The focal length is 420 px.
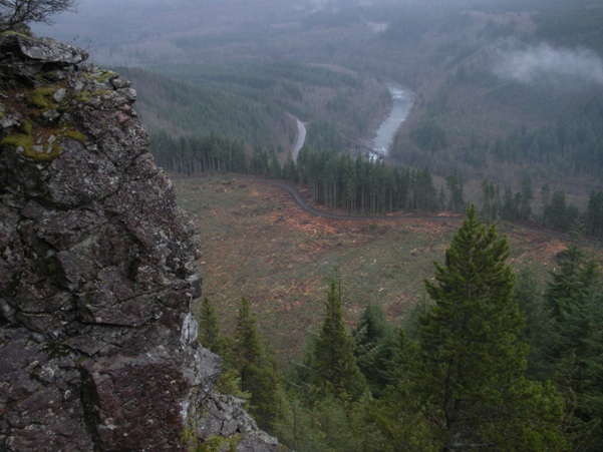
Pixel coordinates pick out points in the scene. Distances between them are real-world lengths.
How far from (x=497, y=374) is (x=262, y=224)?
5248cm

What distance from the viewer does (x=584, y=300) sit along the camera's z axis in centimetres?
2159

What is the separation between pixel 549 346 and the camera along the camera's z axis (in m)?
23.5

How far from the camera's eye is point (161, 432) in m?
9.59

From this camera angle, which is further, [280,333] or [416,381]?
[280,333]

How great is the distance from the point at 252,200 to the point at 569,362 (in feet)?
209

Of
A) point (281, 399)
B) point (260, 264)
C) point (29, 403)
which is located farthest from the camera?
point (260, 264)

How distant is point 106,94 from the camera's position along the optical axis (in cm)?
974

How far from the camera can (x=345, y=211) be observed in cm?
7456

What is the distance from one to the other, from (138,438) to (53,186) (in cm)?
578

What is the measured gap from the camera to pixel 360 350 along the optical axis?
2759cm

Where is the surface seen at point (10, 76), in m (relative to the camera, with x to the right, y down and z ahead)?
(-6.66, -3.42, 9.64)

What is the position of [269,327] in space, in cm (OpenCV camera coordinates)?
(-300, 945, 3928)

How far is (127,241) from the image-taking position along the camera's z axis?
953 centimetres

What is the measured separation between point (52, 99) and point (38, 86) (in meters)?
0.57

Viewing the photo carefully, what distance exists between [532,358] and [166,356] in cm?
2241

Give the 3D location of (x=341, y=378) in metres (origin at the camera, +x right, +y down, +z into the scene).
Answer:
(2.19, 8.31, 22.95)

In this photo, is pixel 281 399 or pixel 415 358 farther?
pixel 281 399

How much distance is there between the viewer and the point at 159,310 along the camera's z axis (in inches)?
384

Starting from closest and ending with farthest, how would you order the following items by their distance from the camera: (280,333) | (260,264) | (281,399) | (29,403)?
1. (29,403)
2. (281,399)
3. (280,333)
4. (260,264)

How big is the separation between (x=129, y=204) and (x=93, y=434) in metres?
5.01

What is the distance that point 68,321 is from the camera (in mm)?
9102

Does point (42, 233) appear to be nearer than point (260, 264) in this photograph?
Yes
